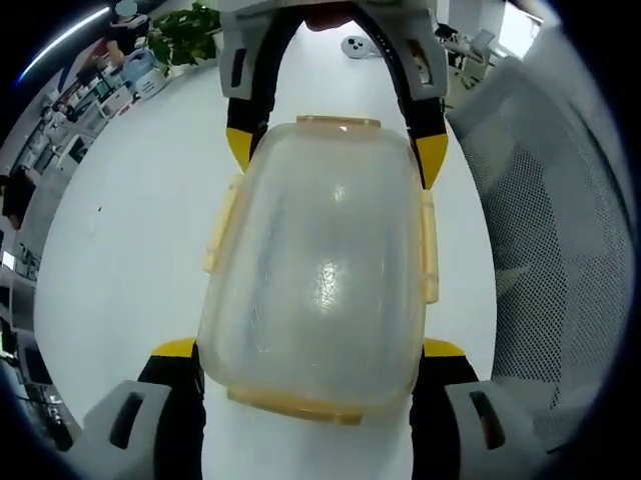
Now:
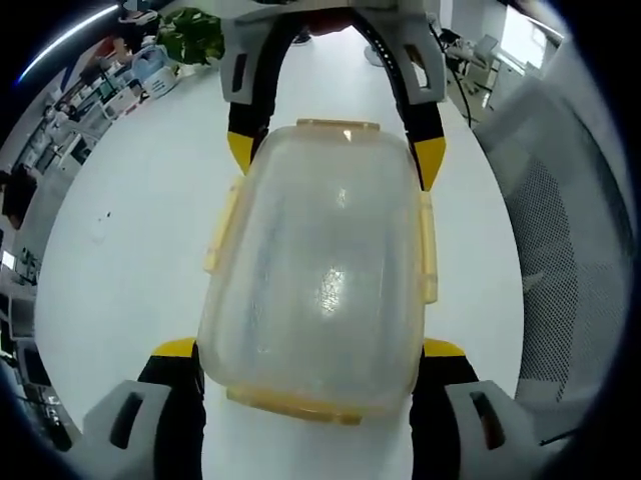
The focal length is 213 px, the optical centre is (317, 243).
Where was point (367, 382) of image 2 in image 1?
moved
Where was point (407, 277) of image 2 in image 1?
moved
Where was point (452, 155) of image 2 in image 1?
hidden
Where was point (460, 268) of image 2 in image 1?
hidden
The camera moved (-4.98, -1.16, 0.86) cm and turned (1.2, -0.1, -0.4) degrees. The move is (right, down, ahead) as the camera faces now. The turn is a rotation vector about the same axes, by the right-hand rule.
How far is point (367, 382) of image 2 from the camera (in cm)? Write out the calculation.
In image 1: it moved, so can't triangulate
Depth ≈ 7.5 cm
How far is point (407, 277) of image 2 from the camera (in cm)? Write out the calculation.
In image 1: it moved, so can't triangulate
Depth ≈ 9.3 cm
